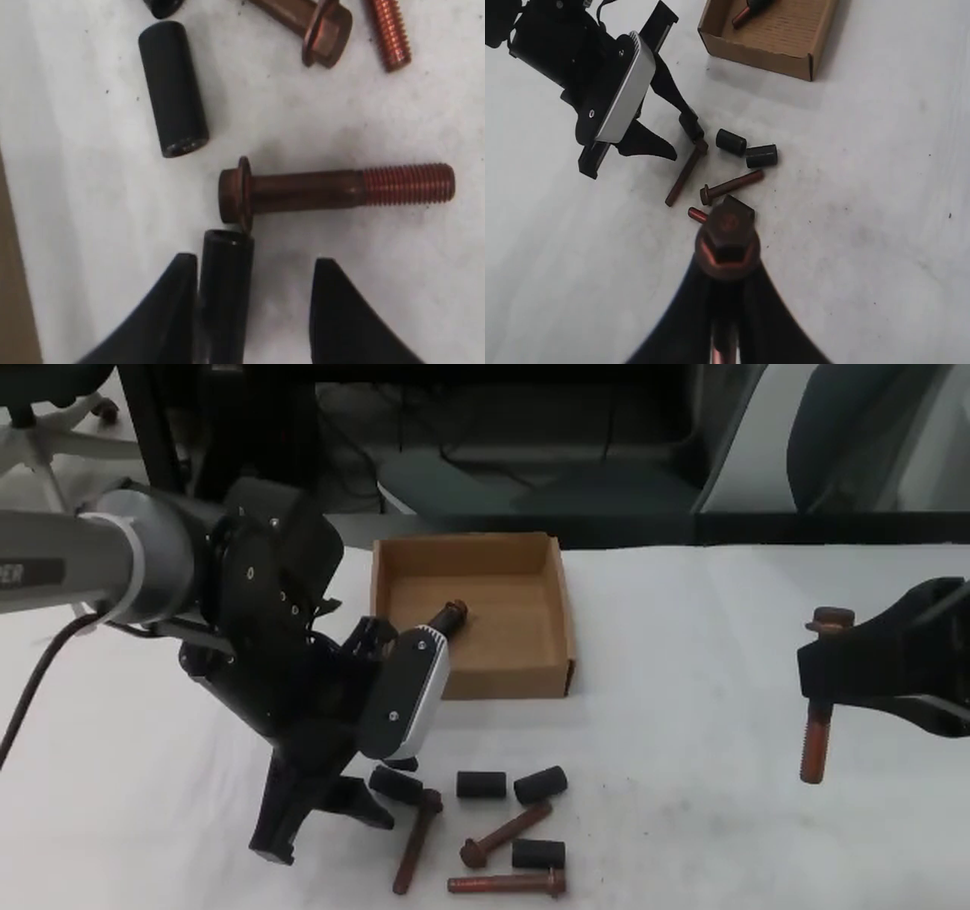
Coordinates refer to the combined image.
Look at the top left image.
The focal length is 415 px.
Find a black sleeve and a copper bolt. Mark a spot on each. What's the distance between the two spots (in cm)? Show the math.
Black sleeve: pixel (223, 302), depth ≈ 12.6 cm
Copper bolt: pixel (332, 189), depth ≈ 12.6 cm
Gap across the image ≈ 4.7 cm
Depth gap = 12.6 - 12.6 = 0.0 cm
Total distance = √(gap across the image² + depth gap²) = √(4.7² + 0.0²) = 4.7 cm
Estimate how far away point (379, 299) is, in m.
0.129
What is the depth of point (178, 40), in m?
0.138
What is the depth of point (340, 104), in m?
0.134
